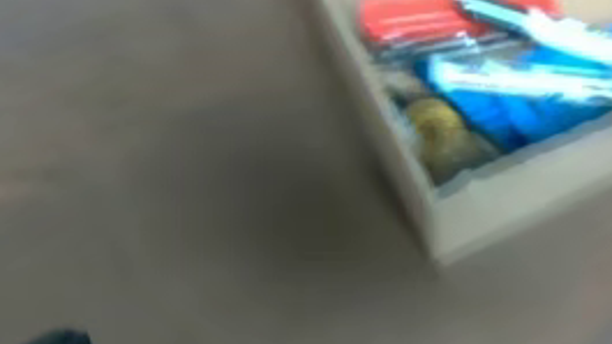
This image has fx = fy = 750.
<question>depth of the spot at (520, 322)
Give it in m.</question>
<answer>~0.35 m.</answer>
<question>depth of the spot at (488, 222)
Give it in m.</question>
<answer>~0.34 m.</answer>
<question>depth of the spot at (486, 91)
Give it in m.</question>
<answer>~0.36 m.</answer>
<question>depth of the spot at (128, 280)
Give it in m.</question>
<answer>~0.40 m.</answer>
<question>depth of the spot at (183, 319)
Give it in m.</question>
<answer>~0.38 m.</answer>
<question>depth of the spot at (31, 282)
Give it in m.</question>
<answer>~0.41 m.</answer>
